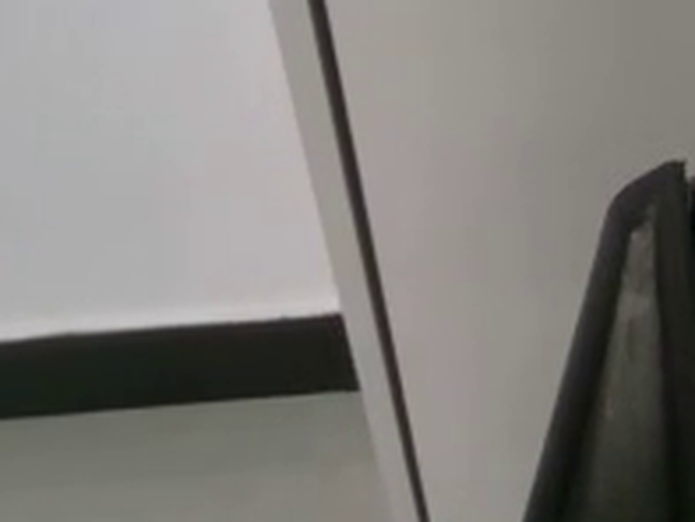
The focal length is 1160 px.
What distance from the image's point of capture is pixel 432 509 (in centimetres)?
40.6

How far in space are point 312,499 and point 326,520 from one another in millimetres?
18

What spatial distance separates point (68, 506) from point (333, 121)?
0.548m

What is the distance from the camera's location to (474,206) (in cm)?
30.6

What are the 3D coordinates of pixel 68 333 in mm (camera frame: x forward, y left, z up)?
(769, 167, -44)

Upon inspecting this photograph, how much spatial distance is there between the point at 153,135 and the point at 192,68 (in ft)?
0.168

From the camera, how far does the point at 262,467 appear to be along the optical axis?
30.14 inches

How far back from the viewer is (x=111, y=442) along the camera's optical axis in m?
0.802

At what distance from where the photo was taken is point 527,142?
29.1cm

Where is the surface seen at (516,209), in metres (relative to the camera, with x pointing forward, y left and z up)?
(0.307, -0.045, 0.014)

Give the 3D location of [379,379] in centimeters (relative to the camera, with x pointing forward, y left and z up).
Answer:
(35.3, -1.0, -3.5)

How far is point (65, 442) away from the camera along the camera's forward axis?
0.808m

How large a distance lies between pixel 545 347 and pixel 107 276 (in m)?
0.440

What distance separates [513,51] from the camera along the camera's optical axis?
272 millimetres

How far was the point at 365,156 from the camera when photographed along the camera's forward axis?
0.294m

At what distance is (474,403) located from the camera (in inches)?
14.36

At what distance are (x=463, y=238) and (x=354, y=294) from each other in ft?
0.117
